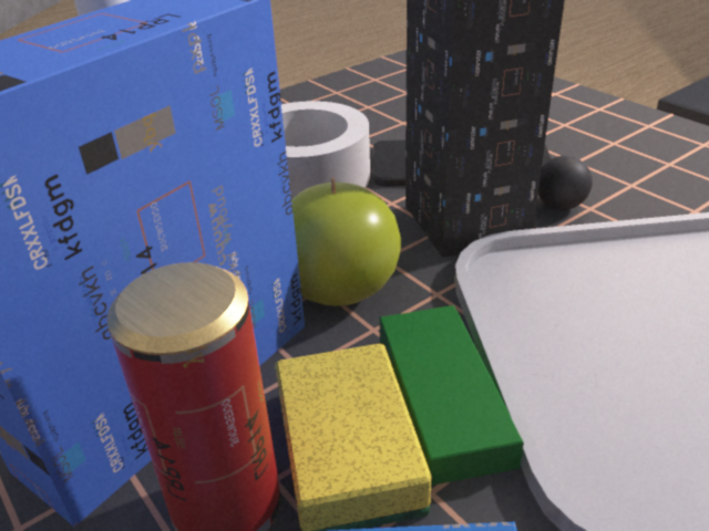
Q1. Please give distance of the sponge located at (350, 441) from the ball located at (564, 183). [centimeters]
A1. 29.0 cm

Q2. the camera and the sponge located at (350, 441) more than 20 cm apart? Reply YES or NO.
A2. YES

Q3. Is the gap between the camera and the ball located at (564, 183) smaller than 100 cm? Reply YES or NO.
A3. YES

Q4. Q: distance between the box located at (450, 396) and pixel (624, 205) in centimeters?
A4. 27.8 cm

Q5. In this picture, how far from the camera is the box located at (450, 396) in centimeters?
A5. 36.3 cm

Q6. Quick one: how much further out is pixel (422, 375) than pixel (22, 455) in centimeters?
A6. 5.6 cm

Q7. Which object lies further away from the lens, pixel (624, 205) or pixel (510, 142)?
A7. Pixel (624, 205)

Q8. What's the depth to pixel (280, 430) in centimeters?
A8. 37.6 cm

